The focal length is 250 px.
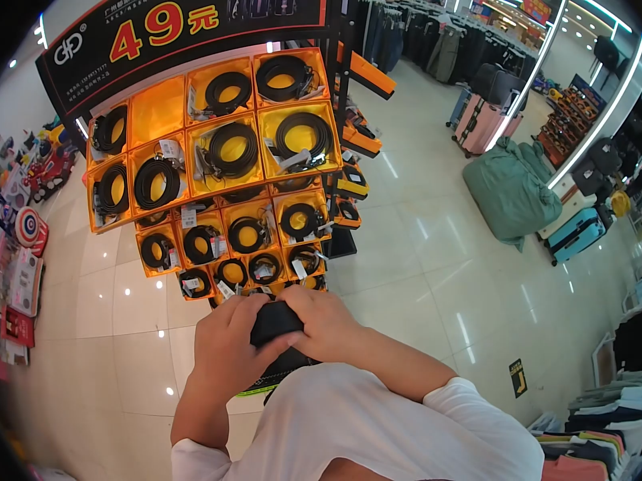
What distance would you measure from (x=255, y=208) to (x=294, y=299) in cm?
47.3

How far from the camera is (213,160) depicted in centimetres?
43.1

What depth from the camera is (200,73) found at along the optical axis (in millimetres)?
405

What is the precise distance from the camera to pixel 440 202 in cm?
176.5

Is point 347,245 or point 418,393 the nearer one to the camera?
point 418,393

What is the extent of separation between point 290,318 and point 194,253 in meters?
0.541

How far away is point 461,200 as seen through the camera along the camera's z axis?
178.7 centimetres

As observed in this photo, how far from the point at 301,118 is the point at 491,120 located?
7.367 feet

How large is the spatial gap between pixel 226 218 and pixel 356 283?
103.2 cm

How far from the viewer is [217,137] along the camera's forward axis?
0.430 m

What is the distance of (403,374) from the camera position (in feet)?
0.970

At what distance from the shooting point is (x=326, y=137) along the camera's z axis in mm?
467

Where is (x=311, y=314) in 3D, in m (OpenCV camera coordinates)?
(-0.011, 0.083, 0.265)

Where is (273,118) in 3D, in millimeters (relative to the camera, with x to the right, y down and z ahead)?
(-99, -250, 454)

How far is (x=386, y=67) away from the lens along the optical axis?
2.799 m

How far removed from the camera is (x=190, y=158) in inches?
16.61

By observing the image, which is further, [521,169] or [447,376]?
[521,169]

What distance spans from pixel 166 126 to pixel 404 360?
2.149 feet

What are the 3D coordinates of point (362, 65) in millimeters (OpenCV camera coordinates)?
(112, -515, 580)

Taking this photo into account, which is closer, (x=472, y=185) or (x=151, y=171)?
(x=151, y=171)

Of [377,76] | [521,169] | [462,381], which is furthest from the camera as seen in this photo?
[521,169]

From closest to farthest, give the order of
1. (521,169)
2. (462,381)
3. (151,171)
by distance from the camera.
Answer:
(462,381) → (151,171) → (521,169)

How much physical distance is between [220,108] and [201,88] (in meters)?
0.108
